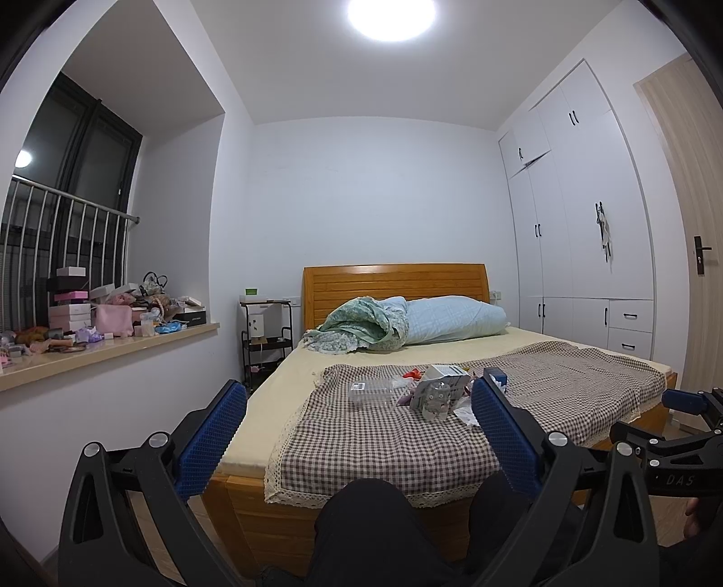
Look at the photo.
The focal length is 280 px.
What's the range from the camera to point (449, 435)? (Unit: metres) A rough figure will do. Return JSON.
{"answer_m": 0.57}

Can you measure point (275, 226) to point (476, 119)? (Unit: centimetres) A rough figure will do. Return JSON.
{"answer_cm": 246}

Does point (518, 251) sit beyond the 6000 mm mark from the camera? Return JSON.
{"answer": false}

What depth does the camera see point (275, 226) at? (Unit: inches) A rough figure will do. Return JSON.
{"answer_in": 95}

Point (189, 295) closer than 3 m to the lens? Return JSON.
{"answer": true}

